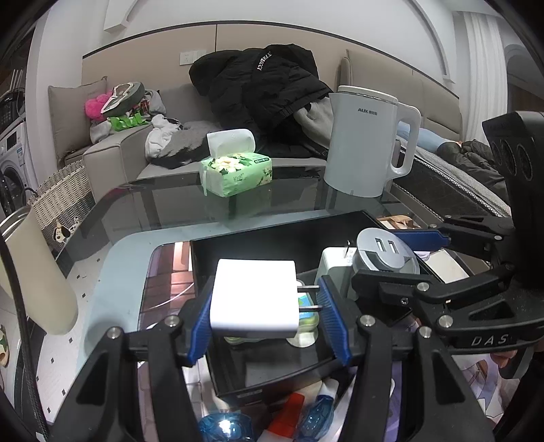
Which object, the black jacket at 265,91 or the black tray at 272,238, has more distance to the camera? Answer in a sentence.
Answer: Comparing the black tray at 272,238 and the black jacket at 265,91, the more distant object is the black jacket.
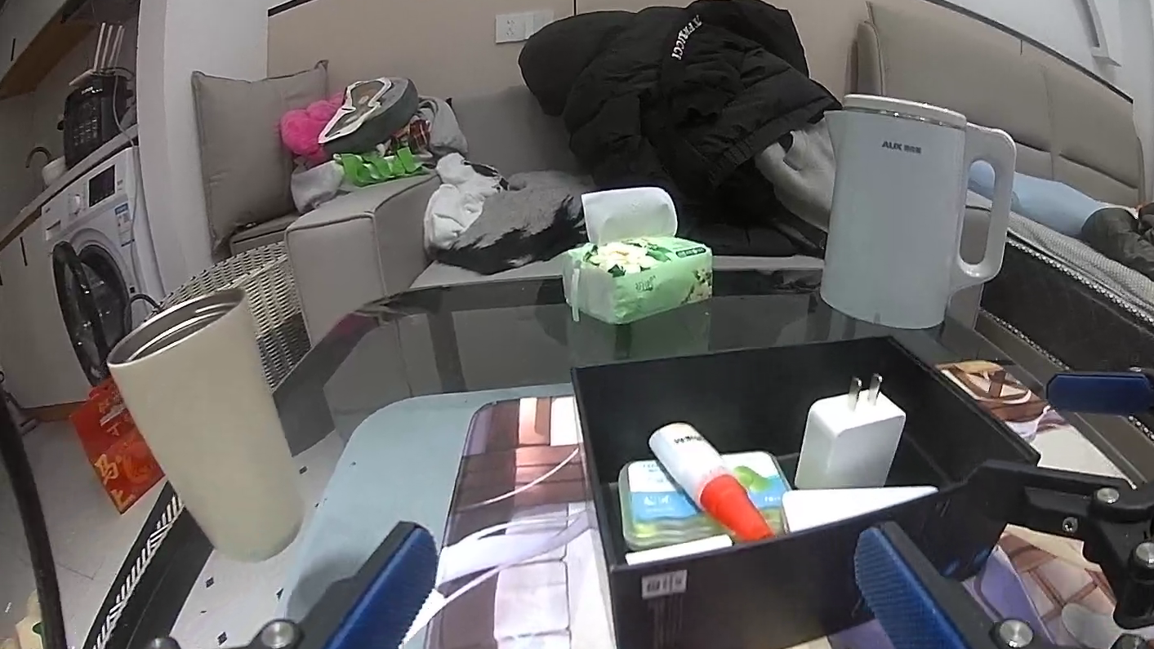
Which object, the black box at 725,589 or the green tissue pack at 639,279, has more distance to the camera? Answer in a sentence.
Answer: Comparing the green tissue pack at 639,279 and the black box at 725,589, the more distant object is the green tissue pack.
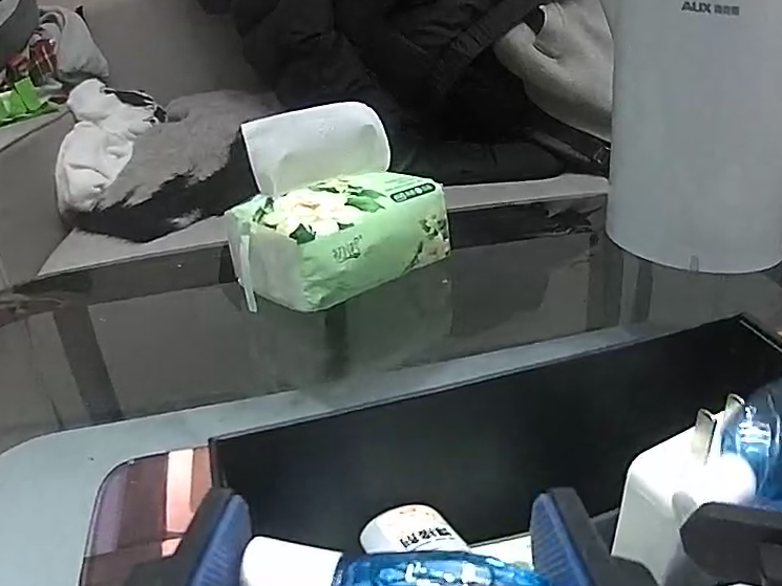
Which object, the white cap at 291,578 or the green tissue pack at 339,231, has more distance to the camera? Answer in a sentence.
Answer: Comparing the green tissue pack at 339,231 and the white cap at 291,578, the more distant object is the green tissue pack.
